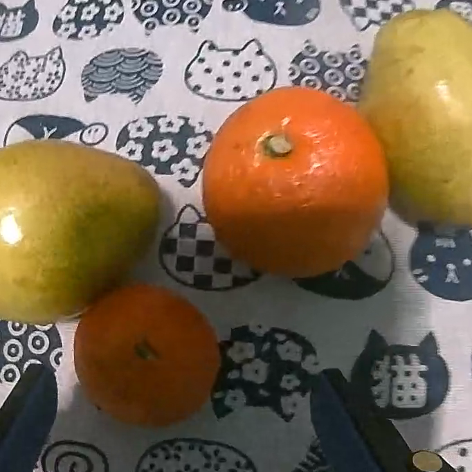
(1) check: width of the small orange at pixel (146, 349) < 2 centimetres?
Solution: no
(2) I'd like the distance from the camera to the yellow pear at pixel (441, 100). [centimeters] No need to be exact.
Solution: 10 centimetres
